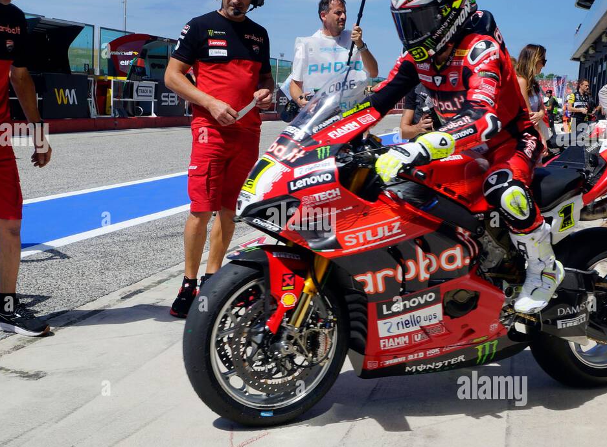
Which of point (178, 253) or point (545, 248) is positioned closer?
point (545, 248)

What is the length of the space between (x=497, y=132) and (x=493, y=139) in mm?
445

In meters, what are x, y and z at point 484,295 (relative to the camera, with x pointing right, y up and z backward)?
(0.85, -0.34, -3.61)

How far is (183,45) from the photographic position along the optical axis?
16.9 feet

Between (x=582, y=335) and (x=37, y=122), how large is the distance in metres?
3.58

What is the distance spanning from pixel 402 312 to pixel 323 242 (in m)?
0.52

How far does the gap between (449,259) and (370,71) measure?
4.11 meters

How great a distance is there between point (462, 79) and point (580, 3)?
2457 inches

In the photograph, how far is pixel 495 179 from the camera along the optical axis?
3535mm

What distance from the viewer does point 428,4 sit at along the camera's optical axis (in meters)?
3.42

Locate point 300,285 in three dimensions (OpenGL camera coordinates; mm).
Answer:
(-11, -261, -3284)

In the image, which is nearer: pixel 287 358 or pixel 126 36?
pixel 287 358

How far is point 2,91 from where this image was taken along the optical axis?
4780 mm

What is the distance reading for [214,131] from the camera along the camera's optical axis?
5.12 metres

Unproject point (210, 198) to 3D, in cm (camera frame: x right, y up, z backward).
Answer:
(-61, 17, -514)

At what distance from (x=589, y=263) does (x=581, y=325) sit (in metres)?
0.32

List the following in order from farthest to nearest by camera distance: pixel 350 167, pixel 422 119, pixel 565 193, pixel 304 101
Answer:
pixel 304 101 → pixel 422 119 → pixel 565 193 → pixel 350 167

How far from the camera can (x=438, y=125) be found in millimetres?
4195

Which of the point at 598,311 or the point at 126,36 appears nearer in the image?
the point at 598,311

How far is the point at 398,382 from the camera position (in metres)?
4.08

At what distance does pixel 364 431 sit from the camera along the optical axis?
3.45 meters

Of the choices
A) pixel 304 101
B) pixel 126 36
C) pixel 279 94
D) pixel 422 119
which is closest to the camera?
pixel 422 119

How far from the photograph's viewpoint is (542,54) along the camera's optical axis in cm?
814
